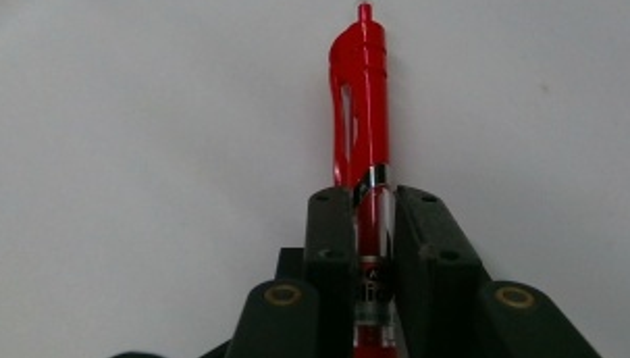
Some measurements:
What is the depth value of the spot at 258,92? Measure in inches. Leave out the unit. 5.3
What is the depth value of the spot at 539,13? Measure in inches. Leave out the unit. 5.7
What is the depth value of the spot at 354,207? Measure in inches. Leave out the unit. 3.7
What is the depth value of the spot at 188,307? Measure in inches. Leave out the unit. 4.4
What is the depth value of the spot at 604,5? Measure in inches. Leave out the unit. 5.8
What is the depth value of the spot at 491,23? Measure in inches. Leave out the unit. 5.7
